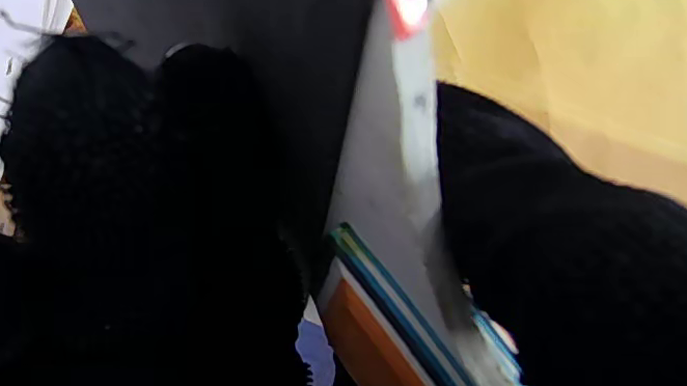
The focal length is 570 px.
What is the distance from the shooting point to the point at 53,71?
7.4 cm

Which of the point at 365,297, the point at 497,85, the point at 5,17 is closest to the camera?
the point at 365,297

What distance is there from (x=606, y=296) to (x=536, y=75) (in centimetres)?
58.0

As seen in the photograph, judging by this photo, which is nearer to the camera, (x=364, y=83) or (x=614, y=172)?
(x=364, y=83)

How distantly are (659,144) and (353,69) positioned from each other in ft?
2.030

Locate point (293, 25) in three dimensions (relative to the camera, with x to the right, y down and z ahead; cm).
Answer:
(-0.8, -2.4, 8.3)

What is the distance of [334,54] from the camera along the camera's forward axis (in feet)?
0.257

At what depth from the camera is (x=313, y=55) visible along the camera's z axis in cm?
8.2

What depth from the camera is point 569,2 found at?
0.626 m

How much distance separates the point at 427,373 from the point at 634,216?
0.036 meters

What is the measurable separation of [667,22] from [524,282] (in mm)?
658

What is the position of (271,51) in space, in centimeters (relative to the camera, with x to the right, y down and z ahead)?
(-1.2, -2.2, 9.0)

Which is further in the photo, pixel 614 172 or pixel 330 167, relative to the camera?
pixel 614 172

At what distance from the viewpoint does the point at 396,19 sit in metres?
0.069

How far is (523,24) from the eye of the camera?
61.7 cm

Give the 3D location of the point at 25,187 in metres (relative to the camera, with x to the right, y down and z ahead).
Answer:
(-0.044, -0.001, 0.072)

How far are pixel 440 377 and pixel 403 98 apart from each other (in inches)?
1.64

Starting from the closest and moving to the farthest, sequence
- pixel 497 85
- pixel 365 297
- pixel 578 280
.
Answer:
pixel 578 280 → pixel 365 297 → pixel 497 85

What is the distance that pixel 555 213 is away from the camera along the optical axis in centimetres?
7.4

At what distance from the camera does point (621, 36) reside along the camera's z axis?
62.6 cm

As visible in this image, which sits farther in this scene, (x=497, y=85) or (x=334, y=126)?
(x=497, y=85)

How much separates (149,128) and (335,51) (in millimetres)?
27

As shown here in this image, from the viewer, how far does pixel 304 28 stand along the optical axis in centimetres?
8.1
